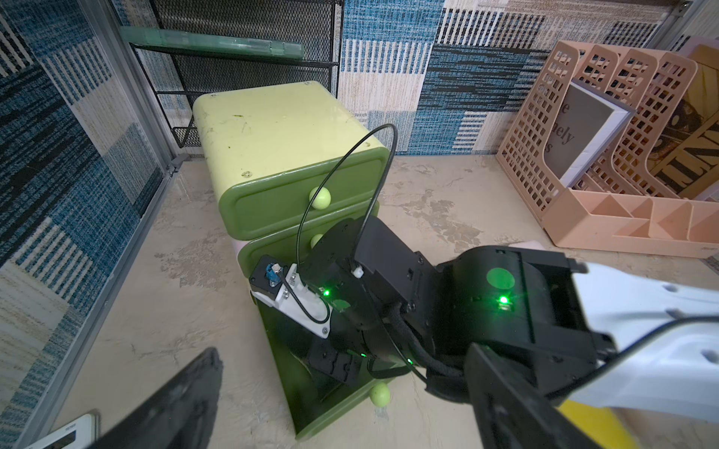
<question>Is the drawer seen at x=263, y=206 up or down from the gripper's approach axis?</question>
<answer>down</answer>
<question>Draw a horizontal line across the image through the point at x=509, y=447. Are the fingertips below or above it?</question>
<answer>above</answer>
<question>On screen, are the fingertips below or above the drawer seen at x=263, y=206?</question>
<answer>below</answer>
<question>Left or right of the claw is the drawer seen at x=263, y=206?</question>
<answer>left</answer>
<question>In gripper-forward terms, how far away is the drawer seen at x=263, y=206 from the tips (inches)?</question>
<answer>7.2</answer>
